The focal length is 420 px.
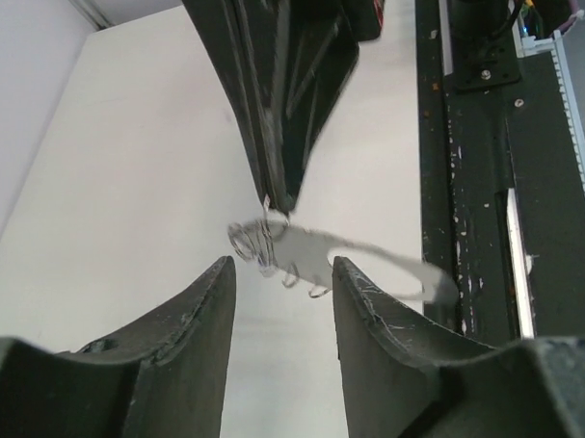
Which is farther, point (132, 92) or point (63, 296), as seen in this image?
point (132, 92)

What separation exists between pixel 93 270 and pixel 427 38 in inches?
22.68

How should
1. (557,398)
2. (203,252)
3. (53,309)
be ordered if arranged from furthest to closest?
(53,309) → (203,252) → (557,398)

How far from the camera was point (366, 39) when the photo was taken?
180 mm

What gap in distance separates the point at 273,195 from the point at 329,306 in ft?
1.000

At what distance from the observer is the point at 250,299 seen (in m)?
0.487

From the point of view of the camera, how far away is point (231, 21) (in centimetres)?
13.9

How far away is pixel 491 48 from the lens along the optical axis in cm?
50.0

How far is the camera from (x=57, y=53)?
2.778 feet

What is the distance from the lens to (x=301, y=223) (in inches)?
19.92

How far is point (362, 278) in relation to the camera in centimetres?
12.0

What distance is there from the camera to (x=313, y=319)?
0.450 metres

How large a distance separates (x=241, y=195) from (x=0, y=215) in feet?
1.559

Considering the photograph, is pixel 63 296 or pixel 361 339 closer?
pixel 361 339

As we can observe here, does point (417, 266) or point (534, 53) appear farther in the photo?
point (534, 53)

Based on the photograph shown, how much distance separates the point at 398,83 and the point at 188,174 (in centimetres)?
32.3

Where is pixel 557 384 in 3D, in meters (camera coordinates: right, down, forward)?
(0.020, 0.013, 0.032)

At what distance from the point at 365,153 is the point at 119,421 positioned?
1.604 ft

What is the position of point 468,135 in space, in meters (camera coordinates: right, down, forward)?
(0.200, -0.095, 0.471)

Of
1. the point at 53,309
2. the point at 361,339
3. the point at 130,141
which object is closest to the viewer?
the point at 361,339

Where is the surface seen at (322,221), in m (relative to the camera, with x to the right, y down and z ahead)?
(0.035, 0.003, 0.497)

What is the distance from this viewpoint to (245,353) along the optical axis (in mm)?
461

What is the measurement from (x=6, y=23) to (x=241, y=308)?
0.713 meters
